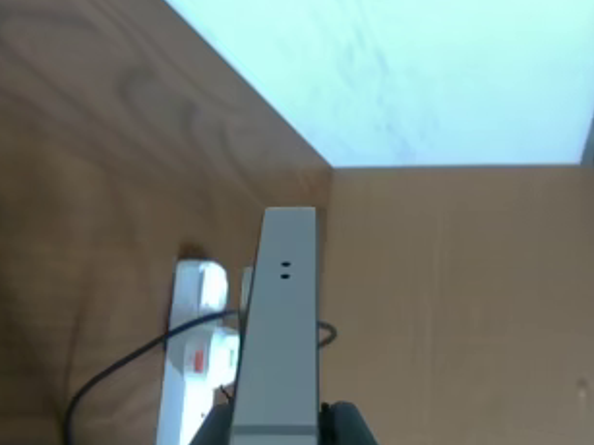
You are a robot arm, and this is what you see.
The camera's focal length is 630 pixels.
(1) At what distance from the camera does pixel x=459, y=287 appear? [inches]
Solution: around 35.1 inches
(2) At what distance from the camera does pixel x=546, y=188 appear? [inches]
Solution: around 34.5 inches
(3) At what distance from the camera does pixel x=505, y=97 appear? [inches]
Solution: around 27.2 inches
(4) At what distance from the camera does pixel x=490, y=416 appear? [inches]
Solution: around 33.0 inches
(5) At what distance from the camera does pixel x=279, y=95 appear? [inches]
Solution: around 28.7 inches
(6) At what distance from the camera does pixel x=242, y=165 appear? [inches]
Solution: around 26.9 inches
